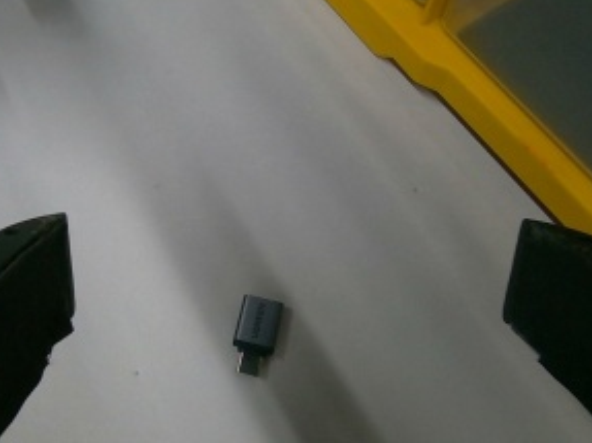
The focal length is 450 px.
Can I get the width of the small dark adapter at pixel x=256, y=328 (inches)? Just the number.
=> 0.5
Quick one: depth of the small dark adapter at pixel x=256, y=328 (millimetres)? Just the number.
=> 156
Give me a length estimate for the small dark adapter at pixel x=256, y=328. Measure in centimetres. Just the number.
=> 2.6
